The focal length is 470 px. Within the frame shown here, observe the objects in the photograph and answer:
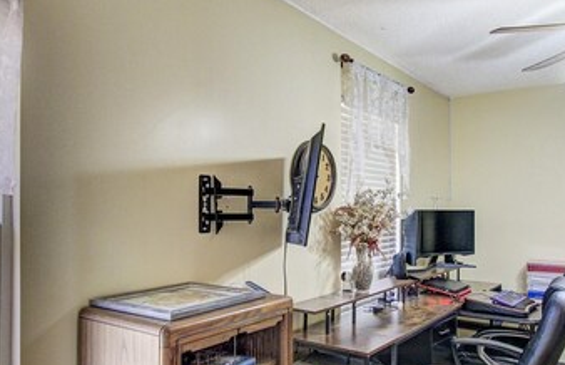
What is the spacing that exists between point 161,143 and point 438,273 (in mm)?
2990

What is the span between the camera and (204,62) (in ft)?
6.82

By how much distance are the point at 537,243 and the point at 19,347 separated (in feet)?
13.9

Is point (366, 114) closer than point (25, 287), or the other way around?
point (25, 287)

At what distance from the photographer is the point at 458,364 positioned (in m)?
3.01

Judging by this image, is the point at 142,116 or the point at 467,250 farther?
the point at 467,250

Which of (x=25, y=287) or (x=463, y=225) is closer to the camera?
(x=25, y=287)

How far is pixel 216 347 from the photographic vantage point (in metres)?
1.74

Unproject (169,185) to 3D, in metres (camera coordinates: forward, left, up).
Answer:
(1.91, 0.45, -0.01)

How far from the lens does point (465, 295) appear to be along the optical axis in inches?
134

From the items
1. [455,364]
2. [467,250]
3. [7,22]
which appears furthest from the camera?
[467,250]

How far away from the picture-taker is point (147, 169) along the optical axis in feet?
5.98

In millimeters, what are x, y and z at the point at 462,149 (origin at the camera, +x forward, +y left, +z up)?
(4710, -1802, 320)

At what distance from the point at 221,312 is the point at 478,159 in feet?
12.4

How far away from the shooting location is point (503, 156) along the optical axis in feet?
14.7

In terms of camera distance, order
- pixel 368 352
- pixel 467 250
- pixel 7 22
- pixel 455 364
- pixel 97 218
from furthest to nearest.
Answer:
pixel 467 250 > pixel 455 364 > pixel 368 352 > pixel 97 218 > pixel 7 22

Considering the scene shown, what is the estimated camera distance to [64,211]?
154cm

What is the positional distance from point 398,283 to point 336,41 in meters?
1.65

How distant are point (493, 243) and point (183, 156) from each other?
3.59 m

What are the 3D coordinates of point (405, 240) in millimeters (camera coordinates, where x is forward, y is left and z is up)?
(3665, -965, -456)

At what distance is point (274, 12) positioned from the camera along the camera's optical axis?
2518 mm

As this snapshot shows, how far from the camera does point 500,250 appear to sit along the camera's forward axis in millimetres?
4452

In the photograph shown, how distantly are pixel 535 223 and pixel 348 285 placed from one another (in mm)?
2357
